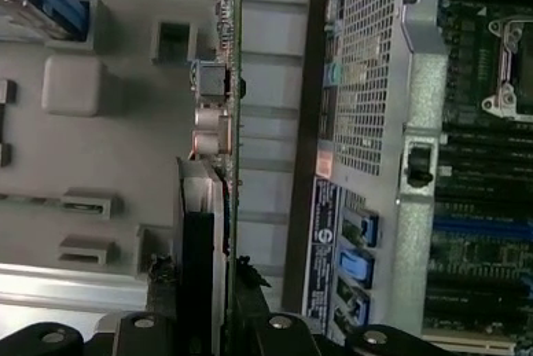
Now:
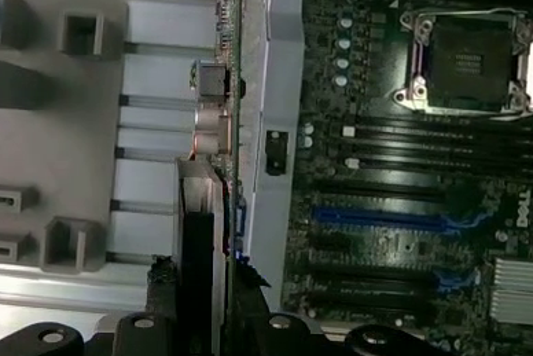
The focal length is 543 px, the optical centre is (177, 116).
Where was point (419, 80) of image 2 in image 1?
[508, 87]
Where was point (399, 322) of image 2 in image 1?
[489, 329]
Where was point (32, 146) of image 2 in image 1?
[116, 153]
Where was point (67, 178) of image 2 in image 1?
[152, 185]
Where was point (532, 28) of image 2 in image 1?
out of view
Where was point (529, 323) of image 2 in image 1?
out of view
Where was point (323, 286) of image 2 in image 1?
hidden
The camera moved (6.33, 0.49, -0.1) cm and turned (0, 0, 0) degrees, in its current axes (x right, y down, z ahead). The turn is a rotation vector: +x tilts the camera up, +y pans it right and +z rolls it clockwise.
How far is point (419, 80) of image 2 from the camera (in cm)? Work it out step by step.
In image 1: (508, 87)
Lens distortion: small
Corrected for the turn = (508, 87) rotated by (0, 0, 0) degrees = (508, 87)
Parallax in x = 508 - 419 = 89 px
Pixels from centre = 508 - 177 = 331 px
Depth = (focal length × move right - pixels from centre × move ahead) / parallax = (543 × 6.33 - 331 × (-0.1)) / 89 = (3437.19 - (-33.1)) / 89 = 3470.29 / 89 = 39.0 cm
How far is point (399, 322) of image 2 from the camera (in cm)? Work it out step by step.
In image 1: (489, 329)
Lens distortion: small
Corrected for the turn = (489, 329) rotated by (0, 0, 0) degrees = (489, 329)
Parallax in x = 489 - 399 = 90 px
Pixels from centre = 489 - 177 = 312 px
Depth = (focal length × move right - pixels from centre × move ahead) / parallax = (543 × 6.33 - 312 × (-0.1)) / 90 = (3437.19 - (-31.2)) / 90 = 3468.39 / 90 = 38.5 cm
